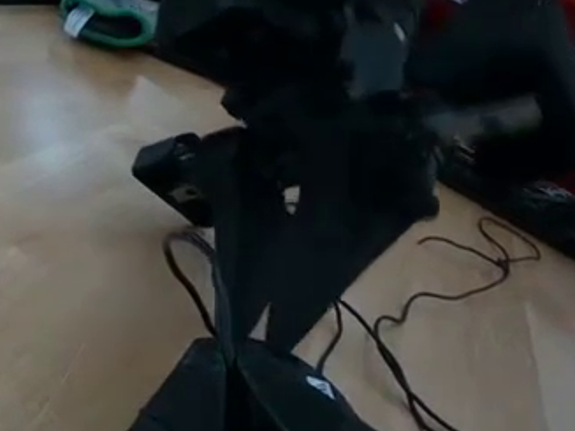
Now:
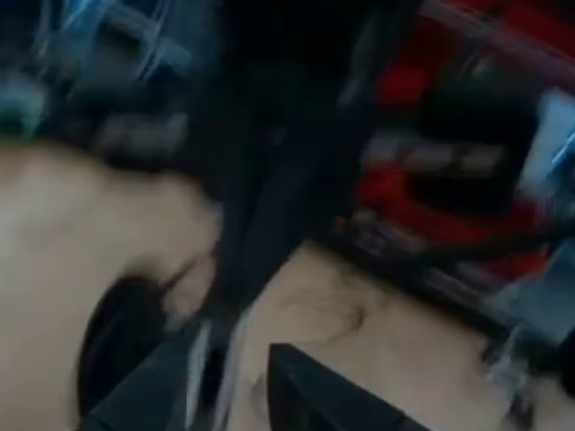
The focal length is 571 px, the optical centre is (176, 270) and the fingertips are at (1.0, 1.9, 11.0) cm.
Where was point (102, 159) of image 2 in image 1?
[211, 79]
